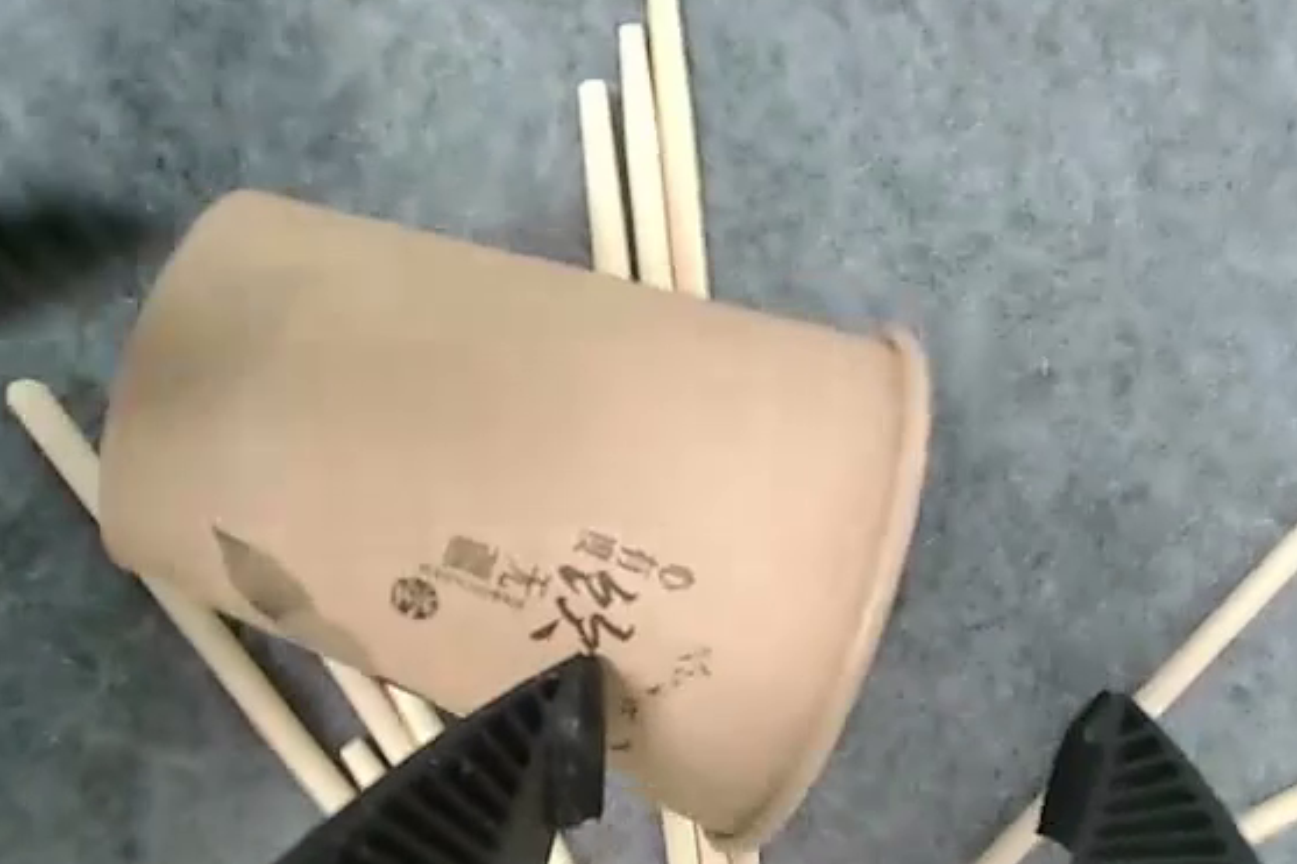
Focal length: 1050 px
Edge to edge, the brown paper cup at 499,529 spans 6.6 centimetres.
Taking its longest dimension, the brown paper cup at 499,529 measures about 11.1 centimetres.
